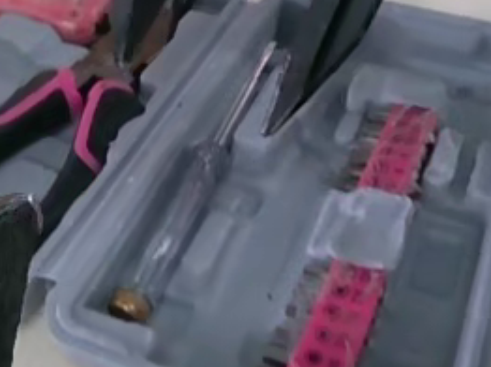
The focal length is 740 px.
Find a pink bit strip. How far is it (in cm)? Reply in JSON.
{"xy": [345, 308], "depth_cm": 20.8}
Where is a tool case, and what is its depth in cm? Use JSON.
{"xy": [287, 218], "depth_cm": 24.3}
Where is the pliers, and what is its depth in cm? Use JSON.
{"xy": [92, 96], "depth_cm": 27.4}
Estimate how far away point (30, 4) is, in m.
0.322
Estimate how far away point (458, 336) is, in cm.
21.2
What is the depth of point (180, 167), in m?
0.253
